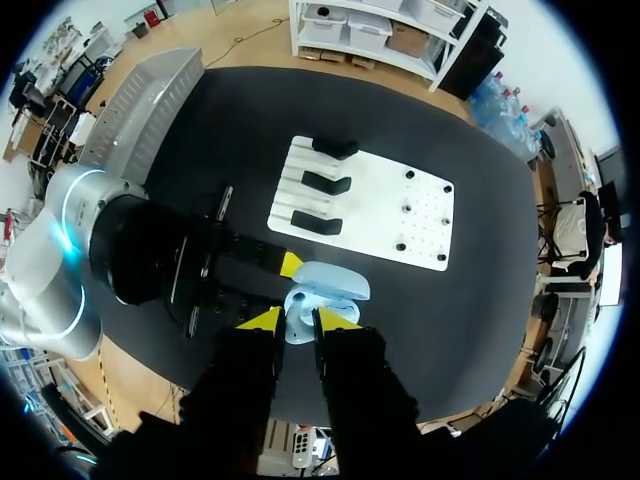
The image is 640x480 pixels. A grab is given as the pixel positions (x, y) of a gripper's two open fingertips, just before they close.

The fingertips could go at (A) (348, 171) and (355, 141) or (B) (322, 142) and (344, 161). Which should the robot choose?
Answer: A

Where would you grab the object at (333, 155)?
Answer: [[331, 164], [335, 140]]

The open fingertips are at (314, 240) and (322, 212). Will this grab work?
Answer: Yes

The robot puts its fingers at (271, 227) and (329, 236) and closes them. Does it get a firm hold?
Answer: No

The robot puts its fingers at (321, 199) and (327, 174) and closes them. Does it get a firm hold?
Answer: Yes

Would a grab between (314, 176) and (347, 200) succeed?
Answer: No

